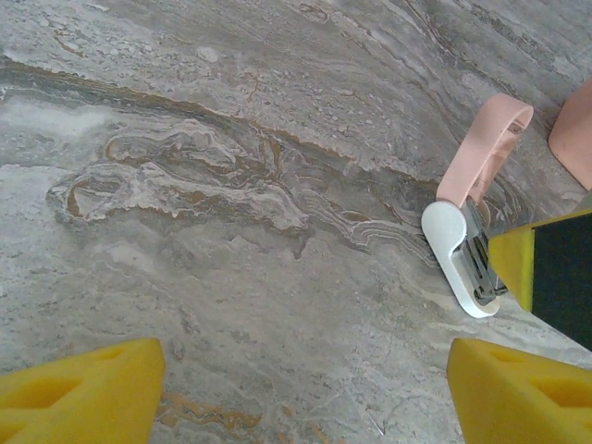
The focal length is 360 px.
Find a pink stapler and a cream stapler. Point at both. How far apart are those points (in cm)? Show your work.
Pink stapler: pixel (570, 138), depth: about 29.0 cm
Cream stapler: pixel (455, 222), depth: about 18.3 cm
Difference across the image: about 15.6 cm
Depth difference = 29.0 - 18.3 = 10.7 cm
Total distance = sqrt(difference across the image^2 + depth difference^2) = sqrt(15.6^2 + 10.7^2) = 18.9 cm
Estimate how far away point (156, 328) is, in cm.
13.0
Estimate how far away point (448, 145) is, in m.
0.247
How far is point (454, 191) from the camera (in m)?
0.183
